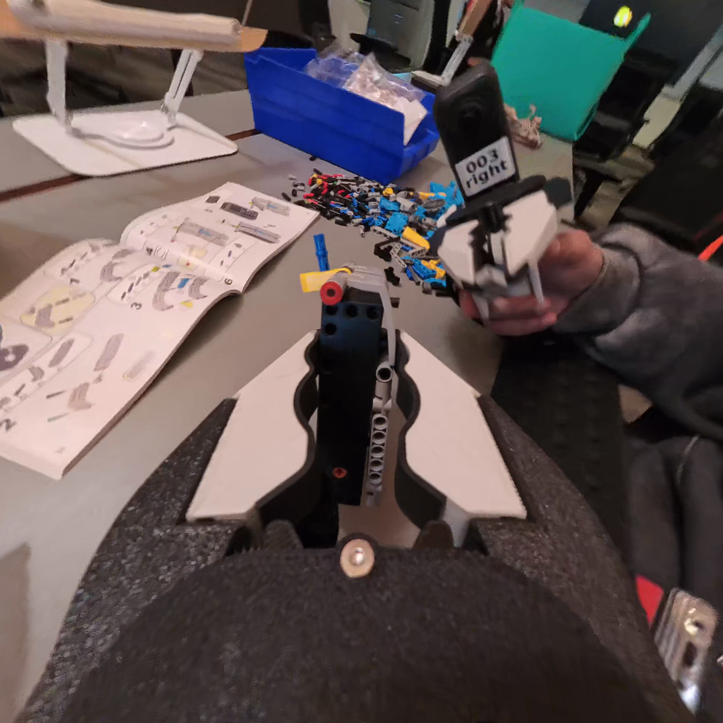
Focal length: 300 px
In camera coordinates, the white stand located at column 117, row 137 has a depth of 15.7 in.
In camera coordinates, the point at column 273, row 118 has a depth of 20.1 in.
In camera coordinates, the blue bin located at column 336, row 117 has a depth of 18.2 in.
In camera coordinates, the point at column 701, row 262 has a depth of 10.2 in.
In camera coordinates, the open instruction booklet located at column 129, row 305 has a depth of 9.1 in.
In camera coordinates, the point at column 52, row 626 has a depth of 5.3 in.
